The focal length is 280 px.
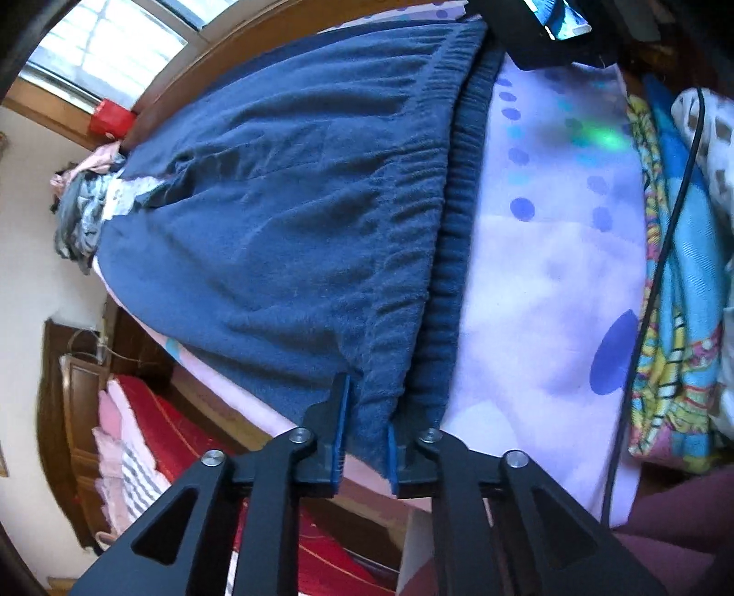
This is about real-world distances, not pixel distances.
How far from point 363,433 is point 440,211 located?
9.7 centimetres

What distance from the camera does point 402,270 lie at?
0.374 feet

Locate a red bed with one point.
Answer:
(152, 426)

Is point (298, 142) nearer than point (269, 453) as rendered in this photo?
No

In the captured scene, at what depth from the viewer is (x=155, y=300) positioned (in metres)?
0.192

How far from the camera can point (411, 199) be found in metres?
0.119

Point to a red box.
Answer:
(109, 119)

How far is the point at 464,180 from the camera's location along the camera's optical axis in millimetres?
123

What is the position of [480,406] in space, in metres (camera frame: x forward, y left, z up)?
(0.104, -0.046, -0.040)

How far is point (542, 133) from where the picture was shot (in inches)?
4.68

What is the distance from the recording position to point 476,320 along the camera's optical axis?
0.111 metres

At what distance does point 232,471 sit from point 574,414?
0.430 ft

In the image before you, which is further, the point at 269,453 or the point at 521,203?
the point at 521,203

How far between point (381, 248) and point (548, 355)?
0.087 m

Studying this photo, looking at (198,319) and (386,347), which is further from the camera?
(198,319)

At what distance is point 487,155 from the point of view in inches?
4.98

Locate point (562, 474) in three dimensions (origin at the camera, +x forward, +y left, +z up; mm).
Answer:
(87, -87, -74)

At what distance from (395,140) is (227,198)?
13.3cm

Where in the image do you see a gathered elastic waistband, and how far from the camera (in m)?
[410, 222], 0.118 m

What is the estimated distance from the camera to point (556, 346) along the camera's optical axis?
10.2cm
